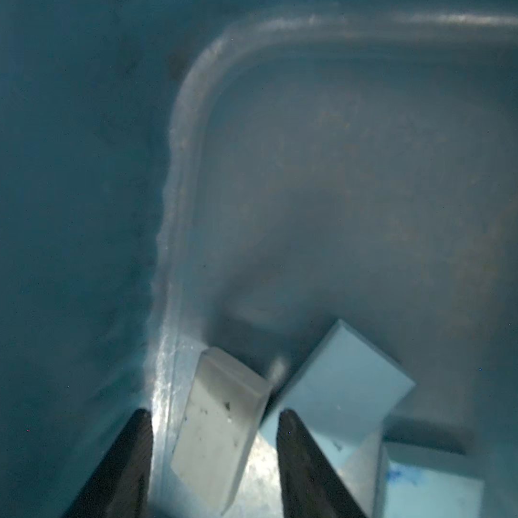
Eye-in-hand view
[INFO] the pale grey block eraser forward distance from tips along the approach axis: 0.3 in
